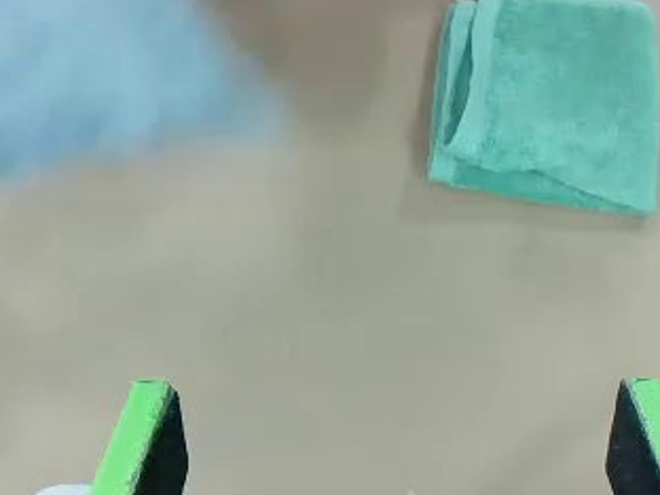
Kindly provide the distance between point (580,136) and the green towel at (551,96). -> From point (580,136) to the green towel at (551,96) it is 0.039 m.
The green towel at (551,96) is how far from the camera? -> Along the camera's viewing axis, the green towel at (551,96) is 0.555 m out.
dist point (282,210) to point (187,227)? -> Between point (282,210) and point (187,227), the distance is 0.075 m.
Estimate the camera's range to point (466,153). -> The estimated depth of point (466,153) from the camera is 0.530 m.
